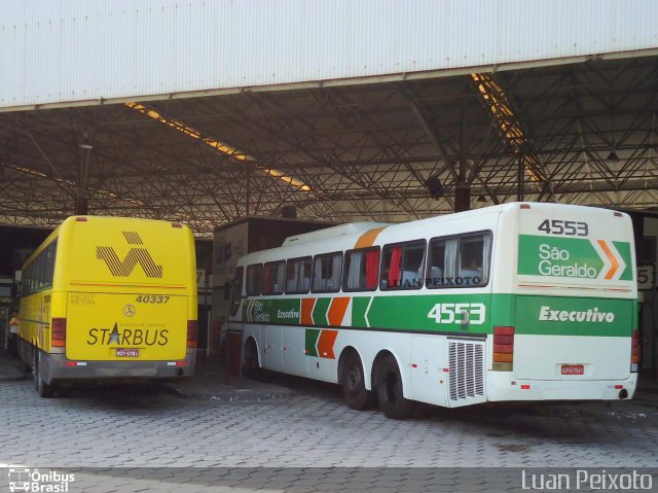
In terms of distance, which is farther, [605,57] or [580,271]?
[605,57]

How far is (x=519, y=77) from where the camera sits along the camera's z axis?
722 inches

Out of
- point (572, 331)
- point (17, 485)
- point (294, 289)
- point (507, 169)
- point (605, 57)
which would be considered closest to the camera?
point (17, 485)

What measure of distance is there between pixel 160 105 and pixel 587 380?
49.8ft

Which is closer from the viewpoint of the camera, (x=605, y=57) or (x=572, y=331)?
(x=572, y=331)

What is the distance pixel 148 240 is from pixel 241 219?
29.3 ft

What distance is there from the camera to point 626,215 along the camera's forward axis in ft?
33.3

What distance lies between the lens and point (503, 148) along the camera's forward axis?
26094 mm

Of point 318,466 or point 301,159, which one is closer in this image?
point 318,466

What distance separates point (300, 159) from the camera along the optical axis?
31484 millimetres

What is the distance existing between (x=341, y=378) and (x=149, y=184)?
29258 millimetres

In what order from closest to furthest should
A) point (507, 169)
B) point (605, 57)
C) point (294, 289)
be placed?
point (605, 57) → point (294, 289) → point (507, 169)

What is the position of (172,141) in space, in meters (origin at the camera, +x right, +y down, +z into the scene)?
(-5.62, -3.76, 28.19)

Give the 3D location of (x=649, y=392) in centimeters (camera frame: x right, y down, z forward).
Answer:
(668, 305, 1641)

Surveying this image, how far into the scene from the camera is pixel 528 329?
9328 millimetres

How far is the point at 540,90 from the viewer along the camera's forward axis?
55.2 feet

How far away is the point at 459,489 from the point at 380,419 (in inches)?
184

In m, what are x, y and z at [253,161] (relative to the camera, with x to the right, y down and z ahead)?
(-3.00, -3.38, 31.17)

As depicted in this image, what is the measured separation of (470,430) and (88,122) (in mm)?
14454

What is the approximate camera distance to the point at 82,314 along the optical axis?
11367mm

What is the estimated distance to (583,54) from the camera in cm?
1231

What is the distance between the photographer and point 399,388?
11.4 meters

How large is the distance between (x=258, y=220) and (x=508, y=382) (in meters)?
12.2
